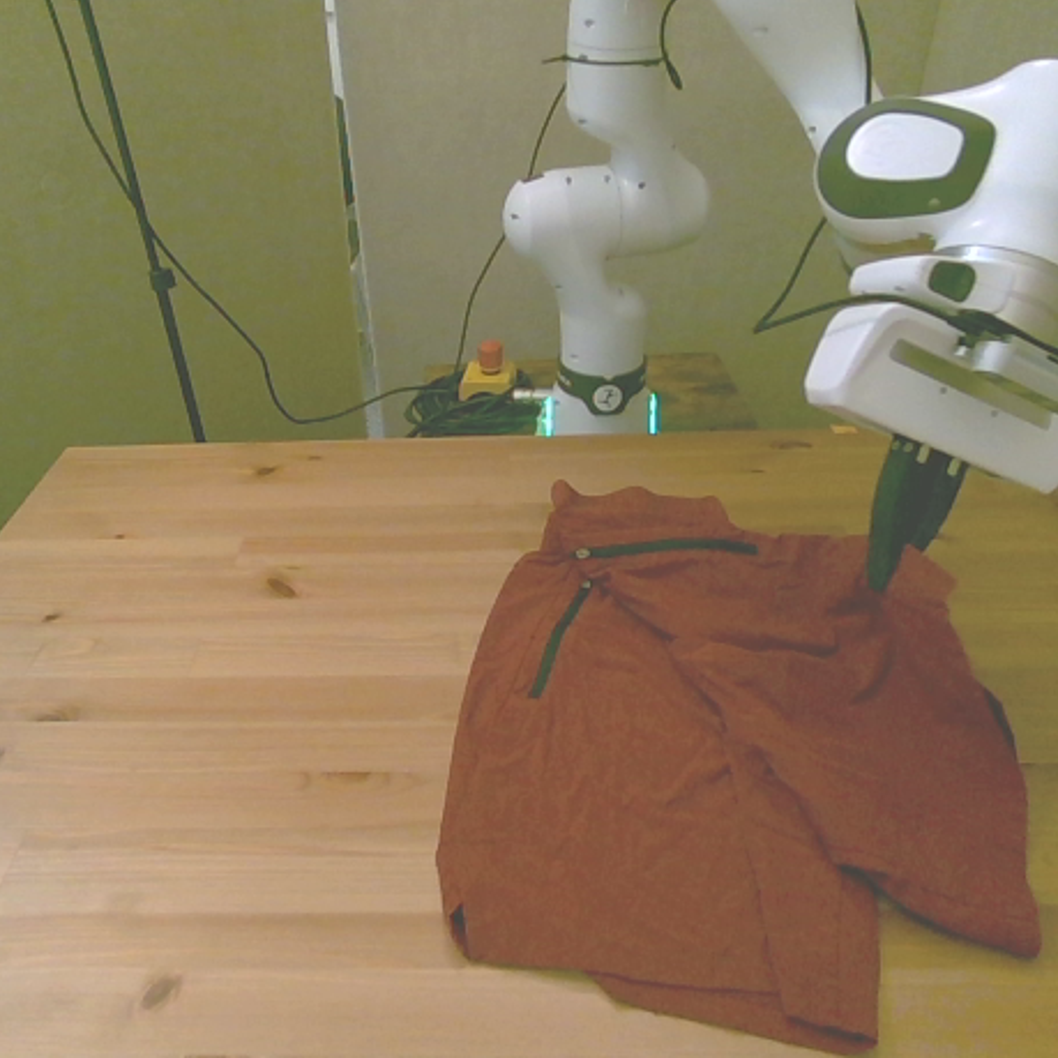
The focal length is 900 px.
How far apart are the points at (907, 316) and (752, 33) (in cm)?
30.7
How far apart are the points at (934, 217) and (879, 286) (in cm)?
6.8
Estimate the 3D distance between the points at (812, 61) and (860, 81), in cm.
4.2
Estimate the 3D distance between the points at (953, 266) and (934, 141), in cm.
8.9
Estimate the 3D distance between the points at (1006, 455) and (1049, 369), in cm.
6.3
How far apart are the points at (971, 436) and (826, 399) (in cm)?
10.3
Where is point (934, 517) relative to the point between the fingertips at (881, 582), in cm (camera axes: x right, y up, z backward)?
3.0, 4.4, 1.1
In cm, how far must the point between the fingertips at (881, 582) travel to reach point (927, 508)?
5.7
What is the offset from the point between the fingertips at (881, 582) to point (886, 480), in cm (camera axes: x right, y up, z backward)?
0.1, 6.8, 0.4
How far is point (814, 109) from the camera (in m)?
0.73
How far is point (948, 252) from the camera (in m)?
0.58
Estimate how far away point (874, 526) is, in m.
0.61
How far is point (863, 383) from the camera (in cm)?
55.9
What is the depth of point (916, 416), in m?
0.57
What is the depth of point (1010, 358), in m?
0.57
